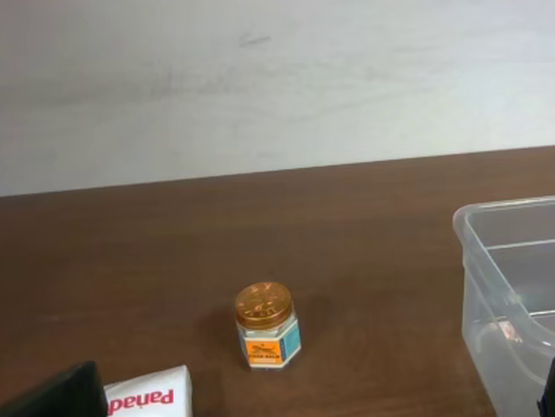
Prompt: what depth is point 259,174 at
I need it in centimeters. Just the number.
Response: 62.4

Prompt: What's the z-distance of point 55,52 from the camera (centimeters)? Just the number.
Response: 57.6

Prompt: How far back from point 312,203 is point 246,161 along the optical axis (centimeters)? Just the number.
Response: 9.7

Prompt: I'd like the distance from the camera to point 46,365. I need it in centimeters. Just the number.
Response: 35.3

